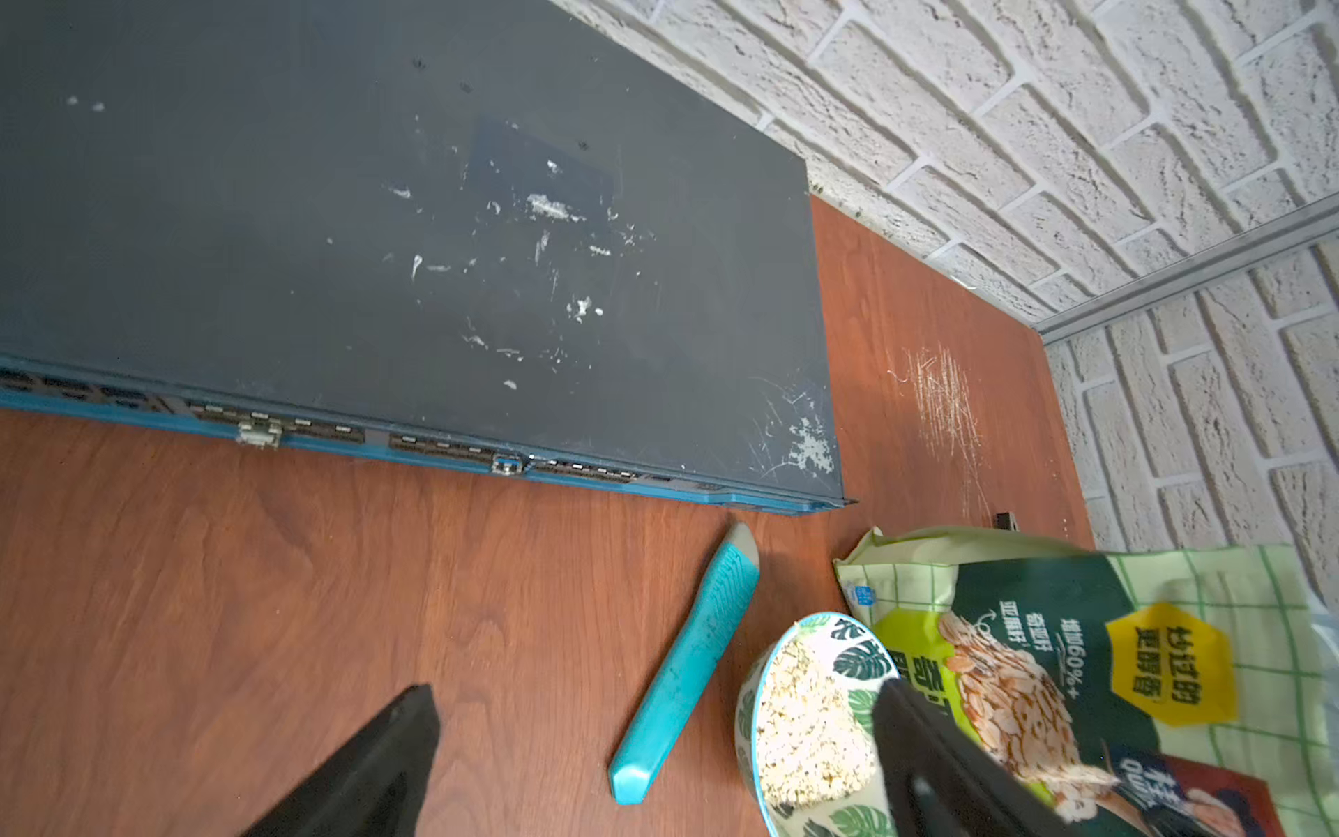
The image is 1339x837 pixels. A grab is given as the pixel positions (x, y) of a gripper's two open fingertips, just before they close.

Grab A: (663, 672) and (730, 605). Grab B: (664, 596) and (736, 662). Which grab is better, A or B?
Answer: B

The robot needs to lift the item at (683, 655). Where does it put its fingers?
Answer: [[660, 624], [720, 674]]

